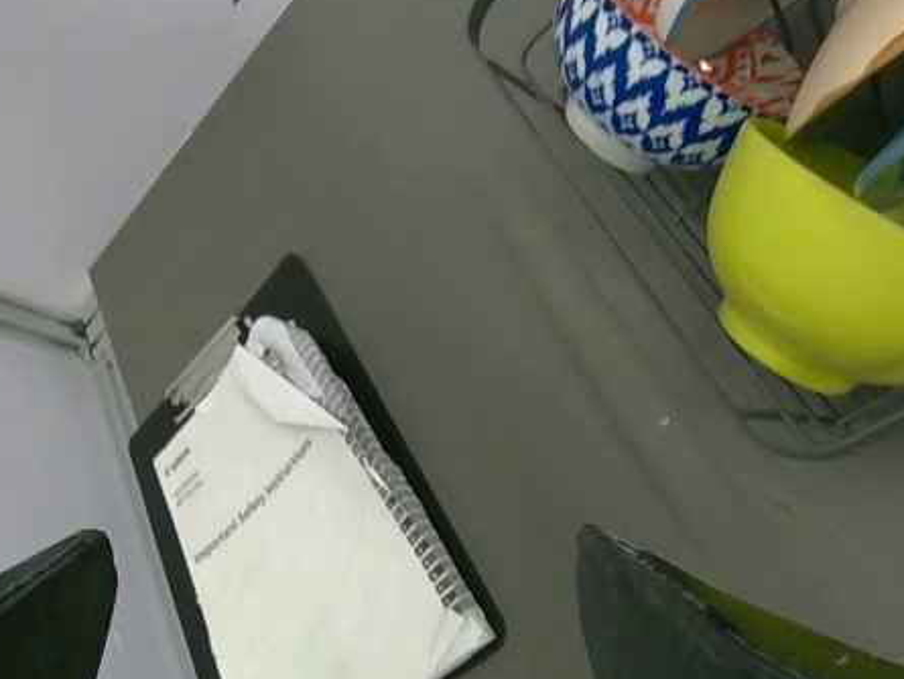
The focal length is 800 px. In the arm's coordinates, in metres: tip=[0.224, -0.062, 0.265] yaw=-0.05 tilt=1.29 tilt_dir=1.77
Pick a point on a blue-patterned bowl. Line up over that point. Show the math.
Blue-patterned bowl: at (647, 110)
Spot straight below the gripper: (736, 634)
Gap right in the image ≈ 0.026 m, after correcting for the viewing angle (in raw pixels, the point is left of the landing spot)
Gap up in the image ≈ 0.179 m
Image right, in the arm's axes = (cos(yaw), sin(yaw)) = (cos(-0.05), sin(-0.05)) = (0.999, -0.050)
Image up, in the arm's axes = (-sin(yaw), cos(yaw)) = (0.050, 0.999)
Move = gap right × image right + gap up × image up = 0.026 × (0.999, -0.050) + 0.179 × (0.050, 0.999) = (0.035, 0.178) m
Target = tip + move = (0.224, -0.062) + (0.035, 0.178) = (0.259, 0.116) m
Distance to move = √(0.035² + 0.178²) = 0.181 m
Lined up before moving (within 0.02 m)? 0.181 ≥ 0.02, so no
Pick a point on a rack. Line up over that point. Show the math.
Rack: at (797, 421)
Spot straight below the gripper: (736, 634)
Gap right in the image ≈ 0.037 m
Gap up in the image ≈ 0.084 m
Image right, in the arm's axes = (cos(yaw), sin(yaw)) = (cos(-0.05), sin(-0.05)) = (0.999, -0.050)
Image up, in the arm's axes = (-sin(yaw), cos(yaw)) = (0.050, 0.999)
Move = gap right × image right + gap up × image up = 0.037 × (0.999, -0.050) + 0.084 × (0.050, 0.999) = (0.041, 0.082) m
Target = tip + move = (0.224, -0.062) + (0.041, 0.082) = (0.265, 0.020) m
Distance to move = √(0.041² + 0.082²) = 0.092 m
Lined up before moving (within 0.02 m)? 0.092 ≥ 0.02, so no
